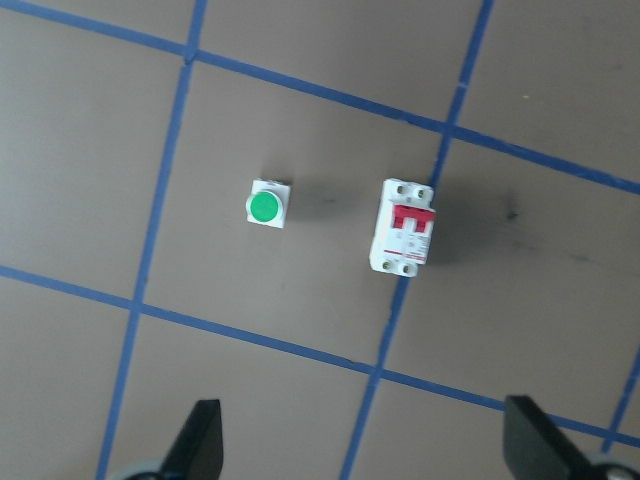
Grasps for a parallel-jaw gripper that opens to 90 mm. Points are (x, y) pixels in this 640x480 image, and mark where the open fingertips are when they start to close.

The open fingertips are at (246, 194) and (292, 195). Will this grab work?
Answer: Yes

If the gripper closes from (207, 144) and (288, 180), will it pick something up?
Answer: No

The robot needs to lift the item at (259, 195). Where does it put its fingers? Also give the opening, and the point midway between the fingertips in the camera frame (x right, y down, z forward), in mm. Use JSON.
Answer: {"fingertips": [[252, 180], [290, 234]], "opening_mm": 56, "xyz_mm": [-46, -25, 393]}

